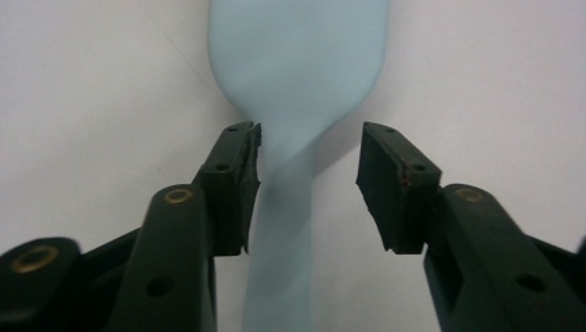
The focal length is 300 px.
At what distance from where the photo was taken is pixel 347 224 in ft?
0.484

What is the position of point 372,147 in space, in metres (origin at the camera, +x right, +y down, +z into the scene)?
(0.026, -0.006, 0.100)

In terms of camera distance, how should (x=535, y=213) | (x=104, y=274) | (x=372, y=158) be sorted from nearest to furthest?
(x=104, y=274) → (x=372, y=158) → (x=535, y=213)

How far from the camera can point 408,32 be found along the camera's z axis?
152 mm

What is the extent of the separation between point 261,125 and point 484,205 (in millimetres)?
73

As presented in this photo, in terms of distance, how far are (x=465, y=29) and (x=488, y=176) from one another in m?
0.075

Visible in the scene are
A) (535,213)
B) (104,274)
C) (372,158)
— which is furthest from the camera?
(535,213)

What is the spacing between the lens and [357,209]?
0.485ft

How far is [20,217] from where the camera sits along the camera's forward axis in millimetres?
147

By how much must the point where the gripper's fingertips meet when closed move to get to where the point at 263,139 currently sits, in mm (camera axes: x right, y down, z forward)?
(-16, -5, 2)

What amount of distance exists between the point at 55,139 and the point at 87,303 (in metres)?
0.126

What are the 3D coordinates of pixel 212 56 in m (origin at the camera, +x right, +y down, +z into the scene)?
(-0.030, -0.040, 0.109)

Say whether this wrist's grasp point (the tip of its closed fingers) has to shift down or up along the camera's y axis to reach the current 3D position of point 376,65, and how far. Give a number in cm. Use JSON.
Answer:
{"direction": "up", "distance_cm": 3.2}

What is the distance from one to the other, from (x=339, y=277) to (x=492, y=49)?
0.455ft

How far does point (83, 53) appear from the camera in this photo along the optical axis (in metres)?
0.151

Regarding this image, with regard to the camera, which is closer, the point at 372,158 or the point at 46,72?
the point at 372,158

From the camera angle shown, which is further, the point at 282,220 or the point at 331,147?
the point at 331,147

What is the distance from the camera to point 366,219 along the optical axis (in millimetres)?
148

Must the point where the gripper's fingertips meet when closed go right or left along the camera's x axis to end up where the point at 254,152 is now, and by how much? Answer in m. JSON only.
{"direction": "left", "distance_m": 0.018}

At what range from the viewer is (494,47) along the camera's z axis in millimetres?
152

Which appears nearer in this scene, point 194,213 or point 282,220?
point 194,213

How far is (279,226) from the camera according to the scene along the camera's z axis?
0.357 ft

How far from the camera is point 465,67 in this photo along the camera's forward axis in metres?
0.151

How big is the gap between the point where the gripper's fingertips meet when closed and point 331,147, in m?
0.044

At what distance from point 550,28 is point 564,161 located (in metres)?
0.068

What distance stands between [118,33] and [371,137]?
0.456 feet

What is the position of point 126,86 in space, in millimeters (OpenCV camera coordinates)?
(-84, -40, 151)
